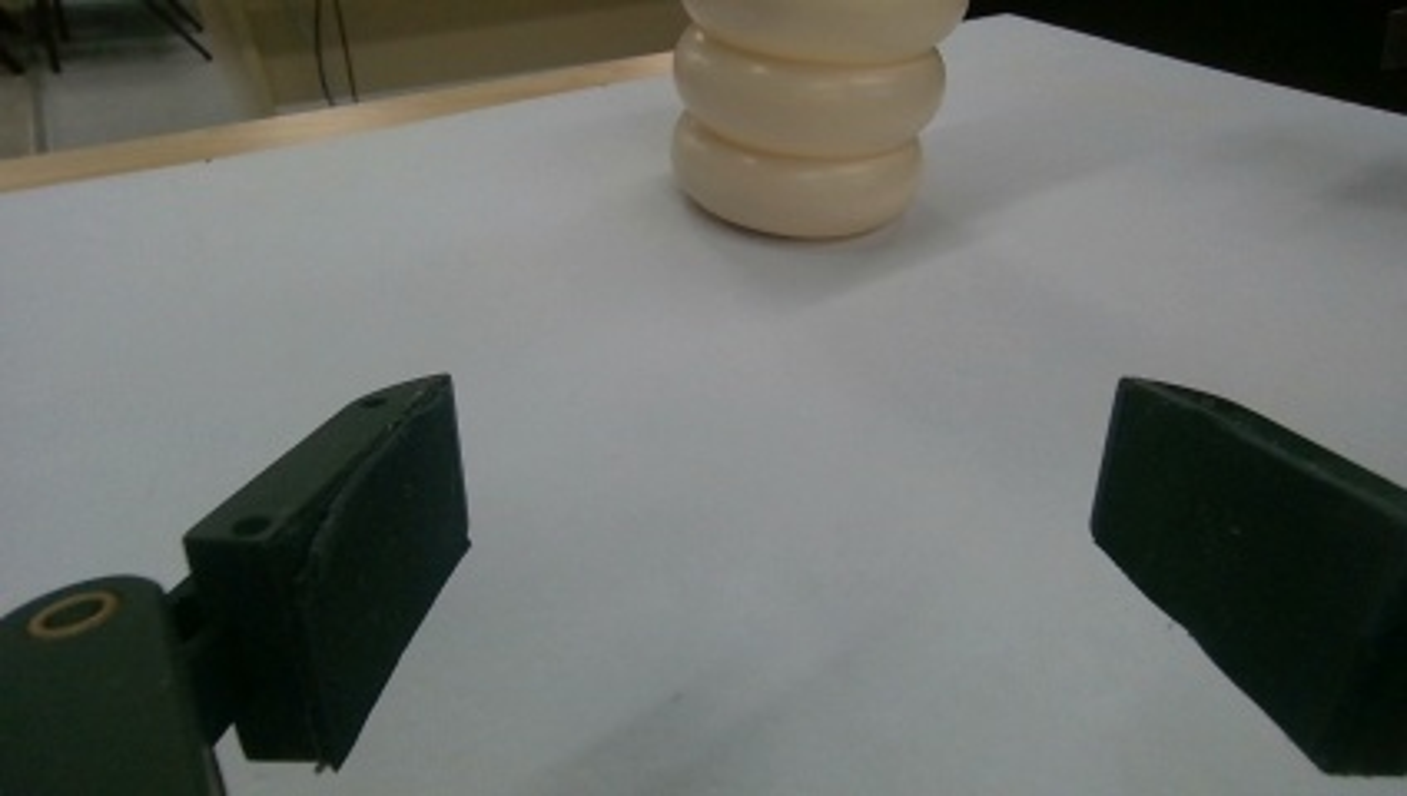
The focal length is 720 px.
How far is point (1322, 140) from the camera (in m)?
0.403
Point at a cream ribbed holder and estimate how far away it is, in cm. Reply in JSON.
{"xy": [808, 74], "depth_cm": 24.2}
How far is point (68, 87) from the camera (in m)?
2.312
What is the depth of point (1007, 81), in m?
0.457
